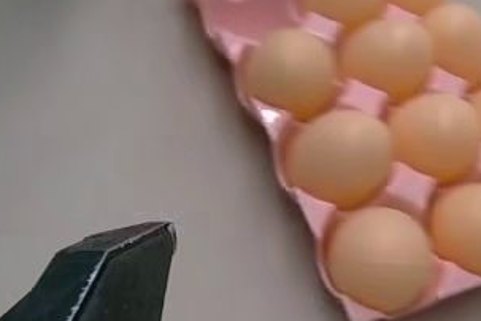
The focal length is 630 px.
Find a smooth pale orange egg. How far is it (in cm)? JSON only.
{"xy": [391, 56], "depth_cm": 27.5}
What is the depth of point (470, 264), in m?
0.237
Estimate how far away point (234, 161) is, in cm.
27.8
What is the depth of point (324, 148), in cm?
24.0
